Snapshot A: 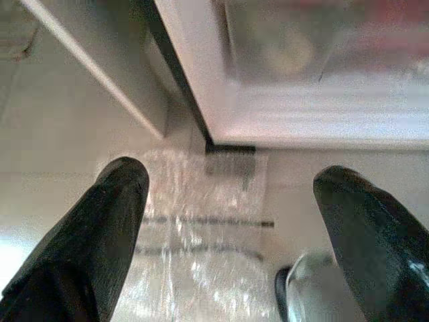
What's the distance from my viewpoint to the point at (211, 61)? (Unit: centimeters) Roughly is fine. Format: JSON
{"answer_cm": 46}

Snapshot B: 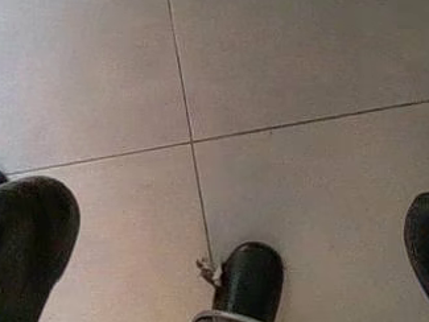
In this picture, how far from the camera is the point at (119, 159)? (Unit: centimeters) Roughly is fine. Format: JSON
{"answer_cm": 65}

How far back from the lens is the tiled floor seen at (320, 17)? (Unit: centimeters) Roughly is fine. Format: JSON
{"answer_cm": 63}

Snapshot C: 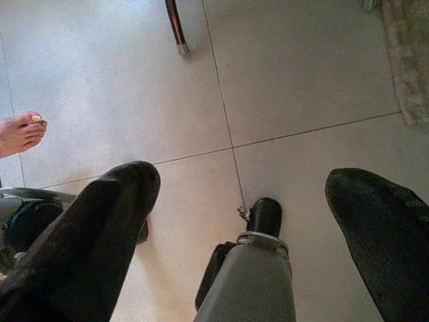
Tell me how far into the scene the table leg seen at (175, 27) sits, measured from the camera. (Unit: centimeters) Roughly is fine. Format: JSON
{"answer_cm": 60}

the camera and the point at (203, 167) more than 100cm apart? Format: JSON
{"answer": false}

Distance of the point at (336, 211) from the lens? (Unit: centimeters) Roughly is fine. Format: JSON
{"answer_cm": 10}

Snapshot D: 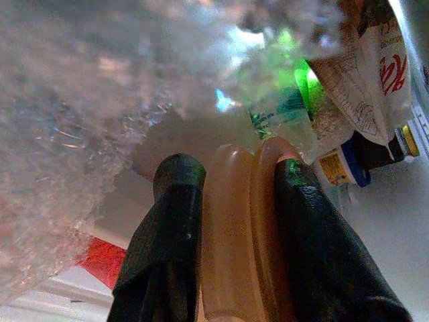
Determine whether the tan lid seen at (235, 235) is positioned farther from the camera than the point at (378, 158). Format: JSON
{"answer": false}

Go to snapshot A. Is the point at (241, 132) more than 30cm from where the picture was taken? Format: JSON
{"answer": true}

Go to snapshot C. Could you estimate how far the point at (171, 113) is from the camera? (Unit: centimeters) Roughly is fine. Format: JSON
{"answer_cm": 67}

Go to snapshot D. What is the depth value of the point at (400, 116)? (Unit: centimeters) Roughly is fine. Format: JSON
{"answer_cm": 30}

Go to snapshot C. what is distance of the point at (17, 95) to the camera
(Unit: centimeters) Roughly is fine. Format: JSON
{"answer_cm": 76}

